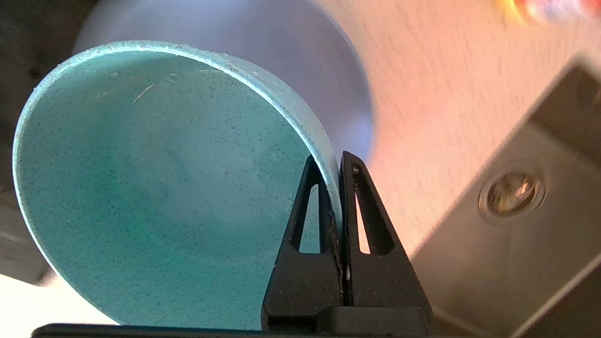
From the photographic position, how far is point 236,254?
19.7cm

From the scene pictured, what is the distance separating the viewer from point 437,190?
0.275 meters

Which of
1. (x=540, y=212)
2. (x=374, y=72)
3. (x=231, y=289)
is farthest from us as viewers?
(x=540, y=212)

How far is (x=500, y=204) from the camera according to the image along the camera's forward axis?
1.763ft

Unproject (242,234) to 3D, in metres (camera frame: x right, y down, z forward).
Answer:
(-0.037, 0.042, 0.199)

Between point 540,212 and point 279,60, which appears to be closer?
point 279,60

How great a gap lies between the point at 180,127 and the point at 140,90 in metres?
0.029

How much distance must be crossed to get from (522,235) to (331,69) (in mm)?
548

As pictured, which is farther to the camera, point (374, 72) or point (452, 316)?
point (452, 316)

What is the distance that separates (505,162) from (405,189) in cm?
34.2

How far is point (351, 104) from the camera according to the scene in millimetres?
241

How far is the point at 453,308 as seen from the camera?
60.0cm

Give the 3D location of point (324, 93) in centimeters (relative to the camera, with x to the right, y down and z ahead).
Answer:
(1.8, -5.8, 23.8)

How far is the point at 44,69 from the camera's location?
0.720 ft

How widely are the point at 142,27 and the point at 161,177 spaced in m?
0.109

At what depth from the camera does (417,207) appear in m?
0.280

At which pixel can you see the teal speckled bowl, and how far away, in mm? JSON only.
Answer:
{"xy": [152, 189], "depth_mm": 188}

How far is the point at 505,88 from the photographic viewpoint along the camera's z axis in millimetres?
248
